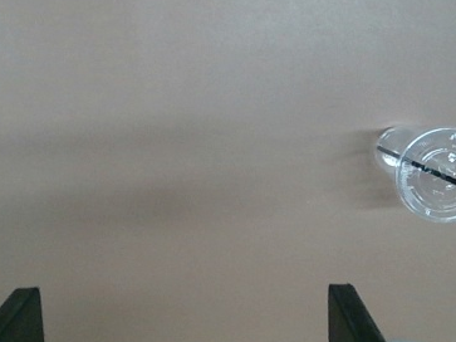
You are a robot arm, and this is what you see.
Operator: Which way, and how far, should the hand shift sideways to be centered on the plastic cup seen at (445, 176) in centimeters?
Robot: Right: 24.2 centimeters
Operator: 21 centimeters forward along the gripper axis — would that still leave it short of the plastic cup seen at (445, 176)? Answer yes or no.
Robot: Yes
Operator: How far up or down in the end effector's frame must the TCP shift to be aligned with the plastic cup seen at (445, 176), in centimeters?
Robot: Down: 3.8 centimeters
